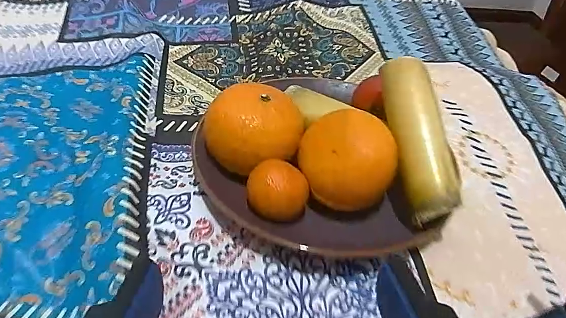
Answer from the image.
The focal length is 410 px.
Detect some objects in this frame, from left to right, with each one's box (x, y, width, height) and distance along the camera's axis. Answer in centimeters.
- brown plate: [192, 78, 247, 180], 24.9 cm
- large orange fruit: [203, 83, 101, 93], 25.1 cm
- large orange fruit: [247, 159, 62, 63], 23.4 cm
- large orange fruit: [298, 109, 100, 103], 23.5 cm
- red fruit: [351, 75, 33, 41], 30.5 cm
- yellow cylindrical package: [380, 56, 81, 170], 23.0 cm

